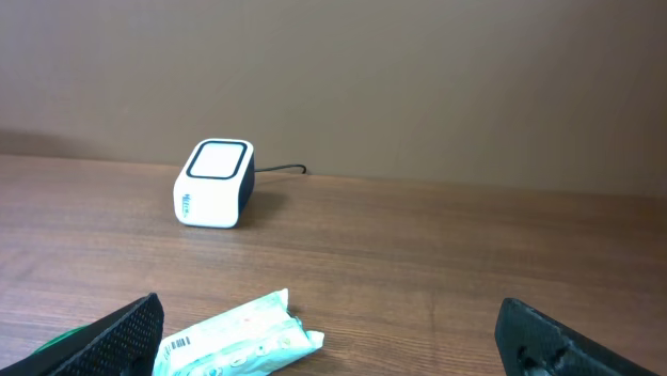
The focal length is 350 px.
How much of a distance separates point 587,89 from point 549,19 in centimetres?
12.6

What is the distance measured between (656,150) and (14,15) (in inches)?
43.00

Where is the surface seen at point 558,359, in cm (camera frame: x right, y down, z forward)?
(4.6, 3.5, 7.1)

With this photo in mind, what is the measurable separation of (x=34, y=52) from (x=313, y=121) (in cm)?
51.0

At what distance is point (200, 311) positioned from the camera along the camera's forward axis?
33.3 cm

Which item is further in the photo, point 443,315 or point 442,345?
point 443,315

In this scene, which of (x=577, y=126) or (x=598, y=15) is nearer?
(x=598, y=15)

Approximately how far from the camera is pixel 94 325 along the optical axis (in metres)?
0.073

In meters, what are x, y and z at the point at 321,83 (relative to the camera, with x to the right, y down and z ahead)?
(-0.020, -0.172, 0.572)

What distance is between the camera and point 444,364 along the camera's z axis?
288 mm

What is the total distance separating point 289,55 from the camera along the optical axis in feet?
1.831

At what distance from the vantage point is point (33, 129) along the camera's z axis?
0.666 metres

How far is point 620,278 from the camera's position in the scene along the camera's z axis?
1.296 feet

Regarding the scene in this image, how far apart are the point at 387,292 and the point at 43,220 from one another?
47.5 centimetres

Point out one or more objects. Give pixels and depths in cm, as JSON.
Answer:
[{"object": "scanner", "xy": [213, 183], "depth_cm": 45.1}, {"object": "wipes packet", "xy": [237, 340], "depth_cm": 26.5}]

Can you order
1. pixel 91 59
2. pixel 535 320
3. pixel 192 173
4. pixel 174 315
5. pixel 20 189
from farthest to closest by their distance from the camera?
pixel 91 59 > pixel 20 189 > pixel 192 173 > pixel 174 315 > pixel 535 320

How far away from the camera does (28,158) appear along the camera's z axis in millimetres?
671

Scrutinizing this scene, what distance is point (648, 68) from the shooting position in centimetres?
51.4
